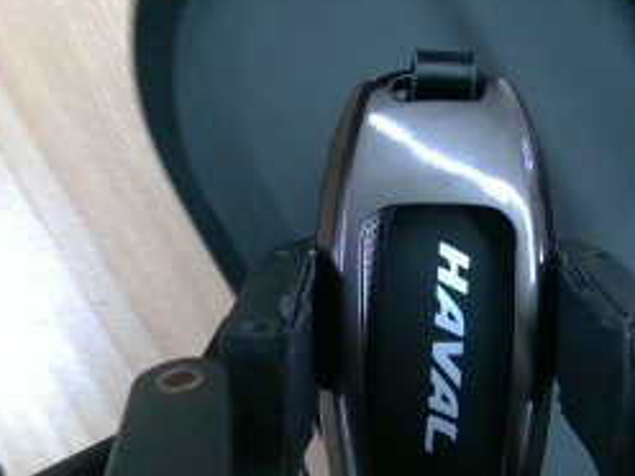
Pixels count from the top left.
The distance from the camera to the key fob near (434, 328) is 8.5 cm.
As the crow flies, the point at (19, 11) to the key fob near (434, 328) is 17.0 cm.
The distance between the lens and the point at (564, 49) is 16.8 cm.
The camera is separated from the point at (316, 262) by 9.2 cm.
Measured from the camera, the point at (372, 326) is 8.6 cm away.
